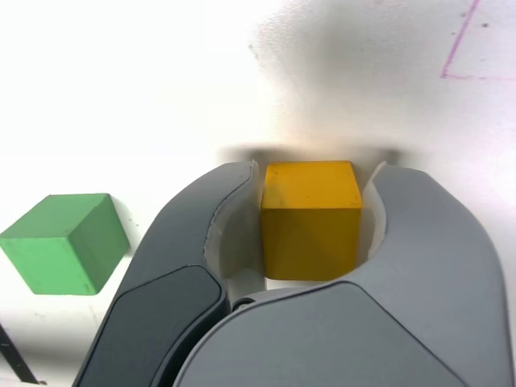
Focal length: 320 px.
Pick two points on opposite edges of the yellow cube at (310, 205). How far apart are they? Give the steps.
Real span ≈ 5.4 cm
Endpoints: (310, 161), (310, 280)
Apparent span = 280 - 161 = 119 px
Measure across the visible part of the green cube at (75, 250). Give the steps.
Real span ≈ 6.0 cm
Endpoints: (41, 201), (101, 288)
Apparent span = sqrt((101 - 41)^2 + (288 - 201)^2) = 106 px
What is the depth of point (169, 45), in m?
0.131
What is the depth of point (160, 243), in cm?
8.3
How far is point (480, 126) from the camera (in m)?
0.134
